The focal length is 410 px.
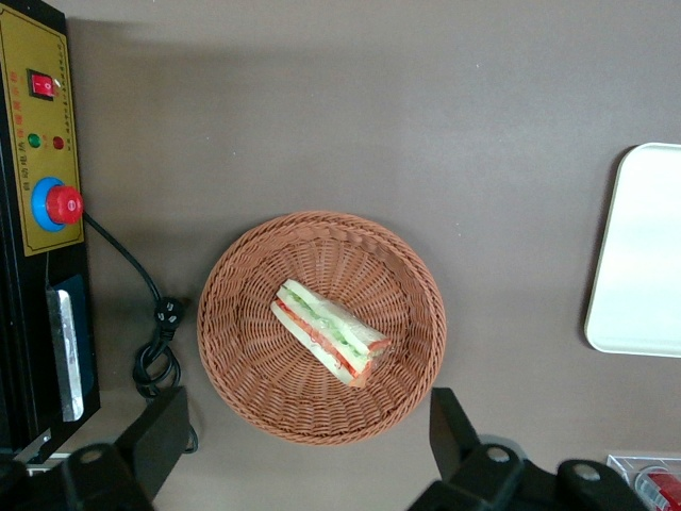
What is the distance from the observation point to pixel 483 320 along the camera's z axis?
537 mm

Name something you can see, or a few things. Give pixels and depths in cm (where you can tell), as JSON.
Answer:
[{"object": "black cable", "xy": [170, 313]}, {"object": "red stop button", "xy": [63, 205], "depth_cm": 43.3}, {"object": "cream tray", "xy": [642, 257], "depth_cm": 51.6}, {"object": "round reddish-brown wicker basket", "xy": [245, 363], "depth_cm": 53.2}, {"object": "sandwich", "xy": [331, 331], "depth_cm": 44.6}]

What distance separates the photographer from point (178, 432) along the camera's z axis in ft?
0.461

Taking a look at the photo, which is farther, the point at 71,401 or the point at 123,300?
the point at 123,300

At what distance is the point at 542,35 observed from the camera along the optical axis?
0.469 meters

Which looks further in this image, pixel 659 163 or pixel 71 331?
pixel 659 163

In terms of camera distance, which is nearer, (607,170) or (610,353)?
(607,170)

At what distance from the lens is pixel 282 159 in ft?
1.629

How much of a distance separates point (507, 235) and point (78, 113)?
1.765 ft

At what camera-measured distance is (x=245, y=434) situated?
57.1 cm

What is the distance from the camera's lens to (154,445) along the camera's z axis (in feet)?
0.398

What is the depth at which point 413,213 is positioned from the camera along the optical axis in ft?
1.672

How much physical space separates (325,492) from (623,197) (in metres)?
0.559

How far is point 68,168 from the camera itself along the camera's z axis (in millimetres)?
462

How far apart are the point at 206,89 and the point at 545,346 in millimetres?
533

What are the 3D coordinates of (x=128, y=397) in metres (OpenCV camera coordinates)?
(-0.293, 0.186, 0.559)

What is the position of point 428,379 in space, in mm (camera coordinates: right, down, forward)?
(102, 143, 498)

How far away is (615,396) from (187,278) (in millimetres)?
593
